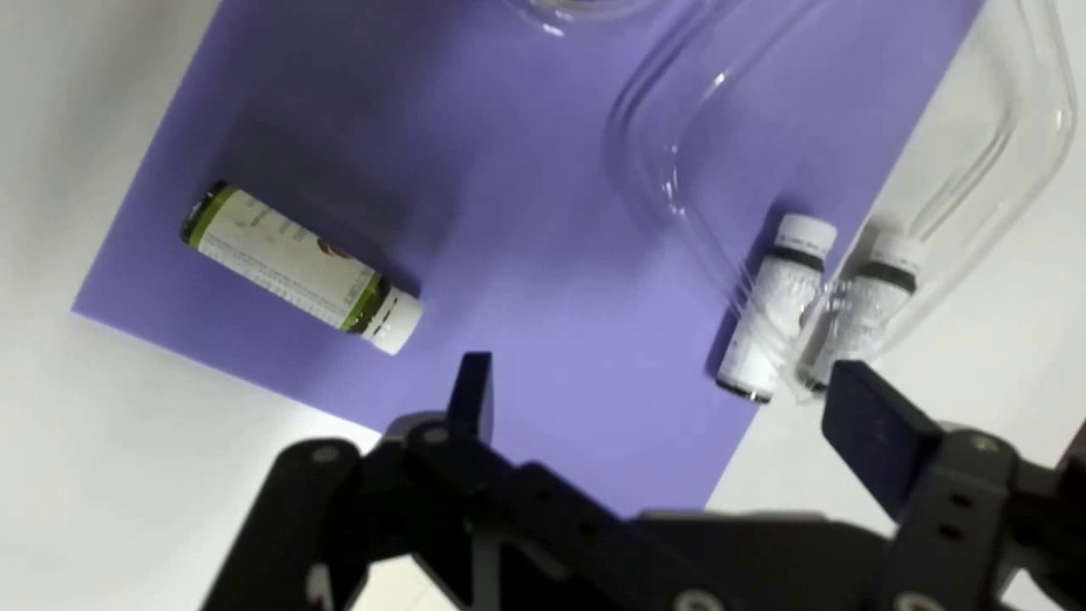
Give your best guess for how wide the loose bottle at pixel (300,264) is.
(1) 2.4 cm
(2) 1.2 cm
(1)
